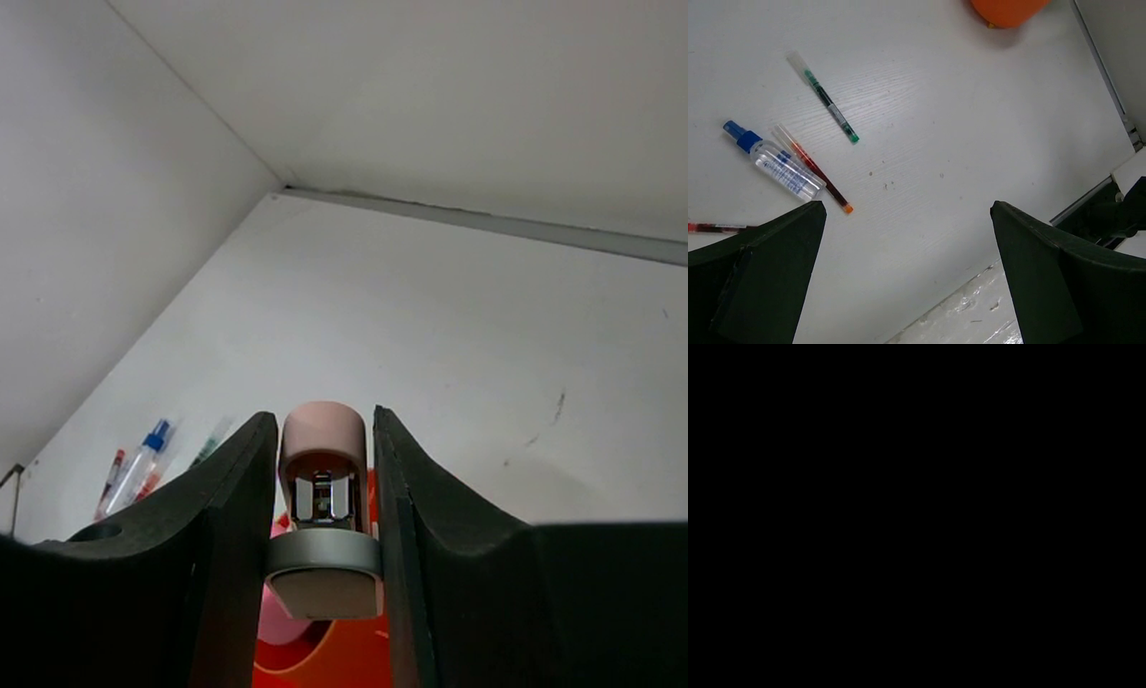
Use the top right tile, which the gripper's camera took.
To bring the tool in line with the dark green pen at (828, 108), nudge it left.
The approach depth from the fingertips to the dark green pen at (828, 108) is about 8.8 in.
